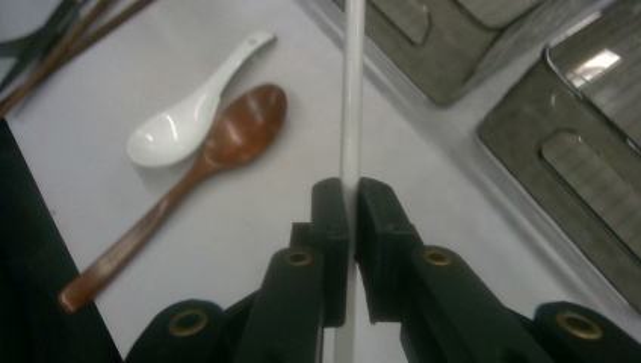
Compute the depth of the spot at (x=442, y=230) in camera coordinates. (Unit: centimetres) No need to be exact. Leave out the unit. 21
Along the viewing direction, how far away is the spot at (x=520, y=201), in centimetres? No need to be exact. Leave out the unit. 21
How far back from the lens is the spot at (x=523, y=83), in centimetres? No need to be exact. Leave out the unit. 17
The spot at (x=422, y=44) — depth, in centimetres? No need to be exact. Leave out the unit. 20
